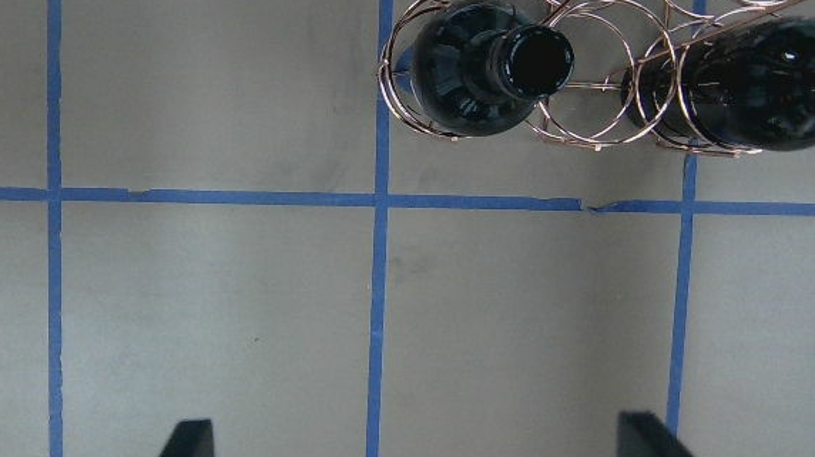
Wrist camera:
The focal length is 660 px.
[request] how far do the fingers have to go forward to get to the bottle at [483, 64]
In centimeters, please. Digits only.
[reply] 12.6
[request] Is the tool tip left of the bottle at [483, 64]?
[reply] yes
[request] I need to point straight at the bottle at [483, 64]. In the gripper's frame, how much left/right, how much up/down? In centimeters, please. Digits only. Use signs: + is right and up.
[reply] (3.9, 9.9)
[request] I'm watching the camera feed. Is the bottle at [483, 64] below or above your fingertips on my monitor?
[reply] above
